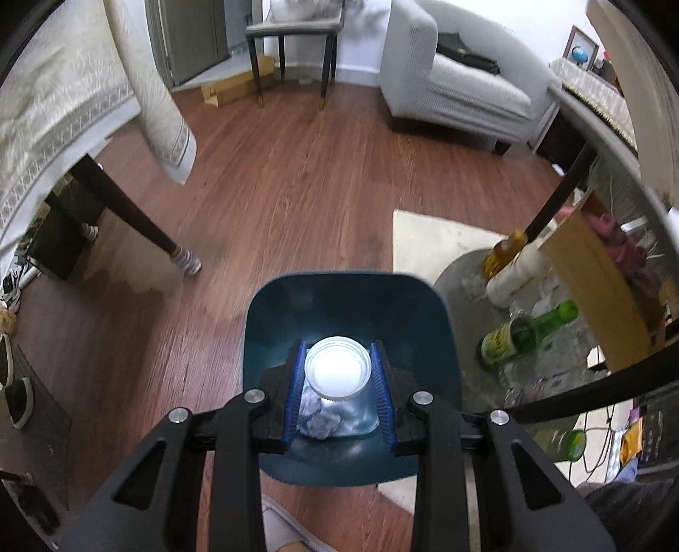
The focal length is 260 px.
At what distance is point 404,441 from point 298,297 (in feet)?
0.884

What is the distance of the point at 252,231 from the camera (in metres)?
0.655

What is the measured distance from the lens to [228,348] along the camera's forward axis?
1.669ft

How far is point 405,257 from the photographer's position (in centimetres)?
64.4

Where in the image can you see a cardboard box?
[594,280]

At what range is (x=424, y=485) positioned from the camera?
4.7 centimetres

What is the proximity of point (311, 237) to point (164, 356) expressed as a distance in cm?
46.5

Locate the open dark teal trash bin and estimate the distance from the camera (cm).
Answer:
(348, 297), 34.0 cm

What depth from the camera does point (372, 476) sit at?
213 millimetres

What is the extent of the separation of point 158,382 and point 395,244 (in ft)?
2.206

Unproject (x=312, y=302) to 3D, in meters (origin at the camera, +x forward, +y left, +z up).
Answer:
(0.346, 0.035, -0.029)

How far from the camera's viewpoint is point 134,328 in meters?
0.500

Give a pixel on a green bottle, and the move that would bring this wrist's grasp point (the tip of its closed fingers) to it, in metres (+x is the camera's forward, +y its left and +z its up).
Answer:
(526, 336), offset (0.164, -0.268, -0.043)

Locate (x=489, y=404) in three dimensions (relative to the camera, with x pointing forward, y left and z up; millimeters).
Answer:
(360, -261, -213)

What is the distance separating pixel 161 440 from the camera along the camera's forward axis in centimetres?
5.3

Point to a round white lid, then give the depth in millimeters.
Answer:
(338, 373), 114 millimeters

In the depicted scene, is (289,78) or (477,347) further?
(289,78)

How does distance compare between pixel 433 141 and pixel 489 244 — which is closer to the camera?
pixel 489 244

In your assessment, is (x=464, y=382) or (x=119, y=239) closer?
(x=464, y=382)

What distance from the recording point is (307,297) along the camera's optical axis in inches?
12.99

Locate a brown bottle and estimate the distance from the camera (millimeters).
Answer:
(503,253), 417 millimeters

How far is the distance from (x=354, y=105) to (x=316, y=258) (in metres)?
0.919
